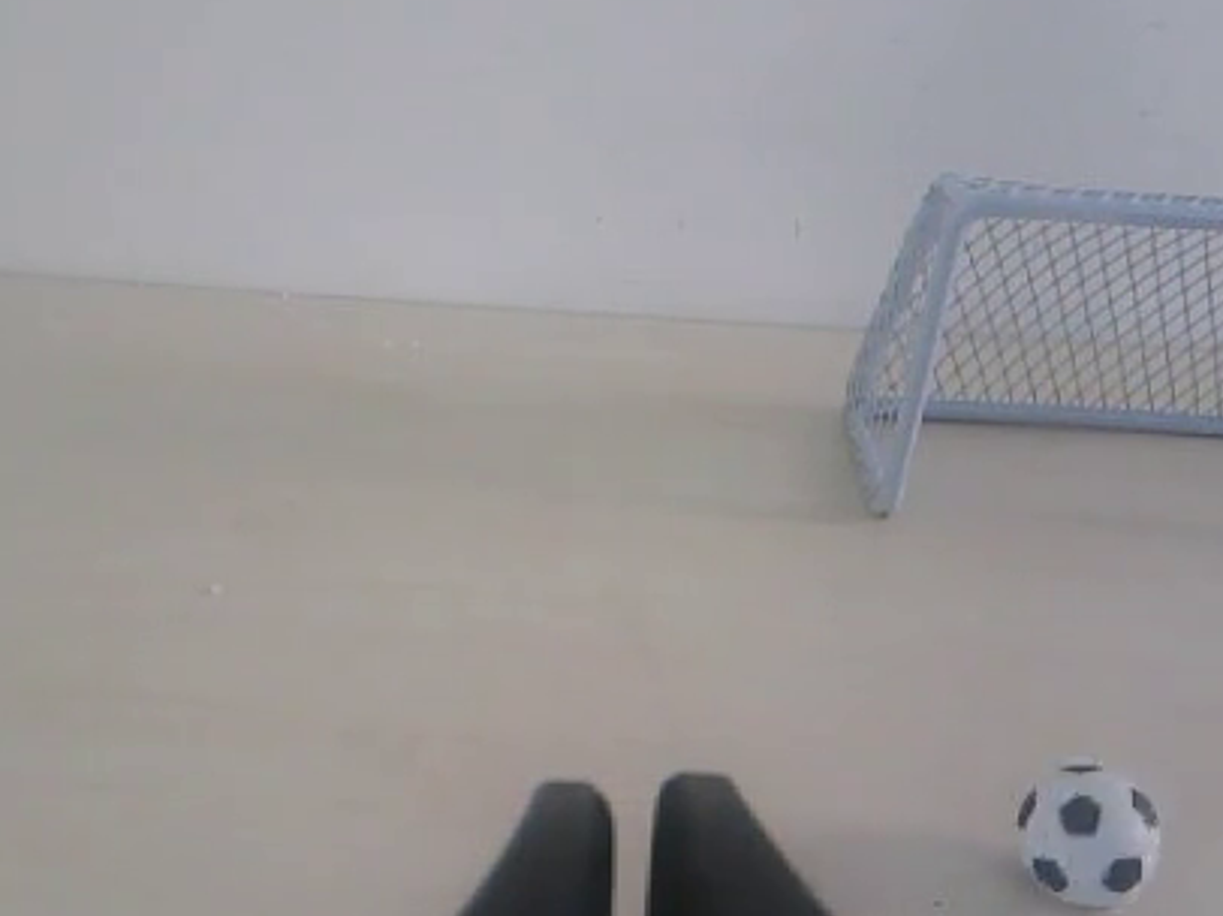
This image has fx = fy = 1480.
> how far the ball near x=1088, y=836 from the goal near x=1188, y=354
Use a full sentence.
From the ball to the goal it is 13.7 inches.
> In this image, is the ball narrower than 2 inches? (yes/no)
Yes
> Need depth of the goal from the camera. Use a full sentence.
Looking through the camera, the goal is about 25.6 inches away.
